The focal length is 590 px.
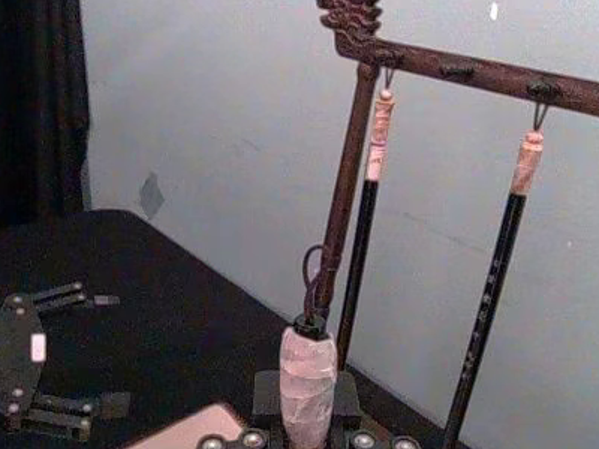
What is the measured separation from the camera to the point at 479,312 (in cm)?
29.5

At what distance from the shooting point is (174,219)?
0.820 m

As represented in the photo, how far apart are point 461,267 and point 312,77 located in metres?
0.230

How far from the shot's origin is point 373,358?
0.598m

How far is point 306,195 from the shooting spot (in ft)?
2.028

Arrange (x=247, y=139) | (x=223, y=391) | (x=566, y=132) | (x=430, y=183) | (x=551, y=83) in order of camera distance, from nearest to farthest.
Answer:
(x=551, y=83), (x=566, y=132), (x=430, y=183), (x=223, y=391), (x=247, y=139)

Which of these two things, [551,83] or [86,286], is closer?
[551,83]

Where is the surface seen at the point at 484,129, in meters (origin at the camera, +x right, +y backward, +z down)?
(0.142, -0.457, -0.074)

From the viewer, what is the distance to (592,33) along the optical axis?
1.264ft

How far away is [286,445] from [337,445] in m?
0.013

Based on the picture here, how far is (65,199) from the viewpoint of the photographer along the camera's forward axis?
0.979 metres

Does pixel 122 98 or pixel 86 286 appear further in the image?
pixel 122 98

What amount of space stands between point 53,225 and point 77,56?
0.885 feet

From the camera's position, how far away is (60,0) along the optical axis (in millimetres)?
856

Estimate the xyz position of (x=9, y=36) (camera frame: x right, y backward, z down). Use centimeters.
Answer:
(-43.8, -86.0, -28.4)

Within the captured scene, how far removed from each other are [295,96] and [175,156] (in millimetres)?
248

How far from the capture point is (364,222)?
33.7 centimetres

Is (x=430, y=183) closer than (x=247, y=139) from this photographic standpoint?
Yes

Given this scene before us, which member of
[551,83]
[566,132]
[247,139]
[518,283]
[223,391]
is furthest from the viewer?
[247,139]

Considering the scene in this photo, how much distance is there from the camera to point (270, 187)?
656 millimetres

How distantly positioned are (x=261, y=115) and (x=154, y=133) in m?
0.232

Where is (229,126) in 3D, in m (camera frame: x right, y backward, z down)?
(-0.082, -0.683, -0.115)

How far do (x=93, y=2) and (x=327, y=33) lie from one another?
46.8 centimetres
